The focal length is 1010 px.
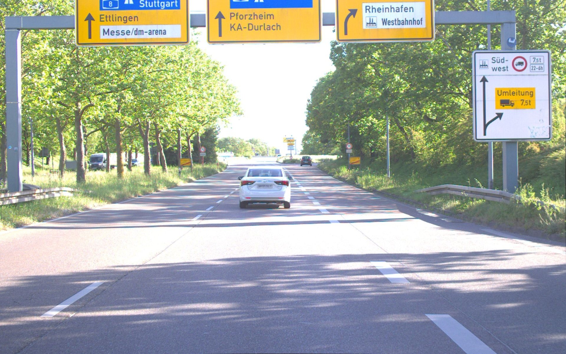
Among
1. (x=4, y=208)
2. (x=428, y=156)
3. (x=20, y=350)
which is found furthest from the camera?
(x=428, y=156)

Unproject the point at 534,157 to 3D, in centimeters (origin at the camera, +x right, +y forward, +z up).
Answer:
(900, 3591, 55)

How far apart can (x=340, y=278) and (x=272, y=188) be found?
19.9 m

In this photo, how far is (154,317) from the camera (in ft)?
33.6

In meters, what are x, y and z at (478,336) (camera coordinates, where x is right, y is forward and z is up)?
(1.82, 9.32, -1.50)

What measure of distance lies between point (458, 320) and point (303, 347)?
94.5 inches

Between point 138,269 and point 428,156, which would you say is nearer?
point 138,269

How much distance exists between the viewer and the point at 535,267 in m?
15.7

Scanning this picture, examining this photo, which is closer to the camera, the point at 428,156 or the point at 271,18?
the point at 271,18

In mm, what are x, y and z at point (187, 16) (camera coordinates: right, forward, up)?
(-2848, 30560, 4728)

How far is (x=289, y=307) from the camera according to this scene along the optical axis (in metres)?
11.0

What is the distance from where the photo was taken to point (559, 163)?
95.2 ft

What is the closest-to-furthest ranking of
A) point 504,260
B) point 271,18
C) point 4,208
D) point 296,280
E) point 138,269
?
point 296,280 → point 138,269 → point 504,260 → point 4,208 → point 271,18

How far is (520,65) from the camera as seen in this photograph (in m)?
30.8

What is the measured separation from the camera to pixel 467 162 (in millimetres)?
52524

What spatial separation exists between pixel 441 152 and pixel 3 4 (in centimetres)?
3085

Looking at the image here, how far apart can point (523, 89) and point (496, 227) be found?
683 centimetres

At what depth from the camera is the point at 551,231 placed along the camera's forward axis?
72.3 feet

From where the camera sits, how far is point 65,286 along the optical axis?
42.0ft

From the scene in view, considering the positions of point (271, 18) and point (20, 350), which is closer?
point (20, 350)

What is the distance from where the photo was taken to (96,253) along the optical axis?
58.1 ft

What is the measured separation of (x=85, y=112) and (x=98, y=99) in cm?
150

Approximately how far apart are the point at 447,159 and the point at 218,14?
30.7 m
